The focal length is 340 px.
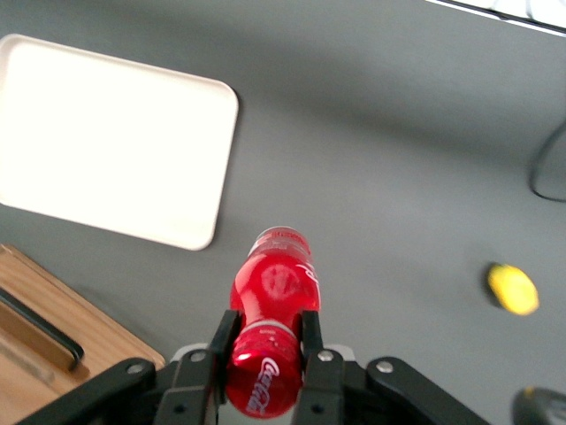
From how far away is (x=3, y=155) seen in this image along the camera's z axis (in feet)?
1.752

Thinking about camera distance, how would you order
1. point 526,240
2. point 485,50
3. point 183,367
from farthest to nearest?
point 526,240 > point 485,50 > point 183,367

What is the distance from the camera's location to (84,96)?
516 millimetres

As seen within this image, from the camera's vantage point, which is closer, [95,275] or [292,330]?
[292,330]

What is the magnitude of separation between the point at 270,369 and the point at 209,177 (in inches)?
17.61

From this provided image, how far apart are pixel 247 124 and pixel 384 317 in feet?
1.248

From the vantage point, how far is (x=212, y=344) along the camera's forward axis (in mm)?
121

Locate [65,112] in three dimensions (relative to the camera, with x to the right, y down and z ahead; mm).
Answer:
(-343, -156, 521)

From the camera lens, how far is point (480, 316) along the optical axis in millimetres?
556

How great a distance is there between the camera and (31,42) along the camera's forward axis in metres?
0.506

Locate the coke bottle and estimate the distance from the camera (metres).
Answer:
(270, 332), 0.121 metres

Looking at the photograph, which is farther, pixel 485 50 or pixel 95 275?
pixel 95 275

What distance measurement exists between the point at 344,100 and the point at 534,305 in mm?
452

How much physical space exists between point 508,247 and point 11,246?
80.8 cm

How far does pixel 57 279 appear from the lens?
0.566 metres

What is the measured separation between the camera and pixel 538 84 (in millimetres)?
495

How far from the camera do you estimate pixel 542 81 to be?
49.5 cm

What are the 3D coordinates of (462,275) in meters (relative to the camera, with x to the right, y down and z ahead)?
(0.283, 0.101, 0.546)
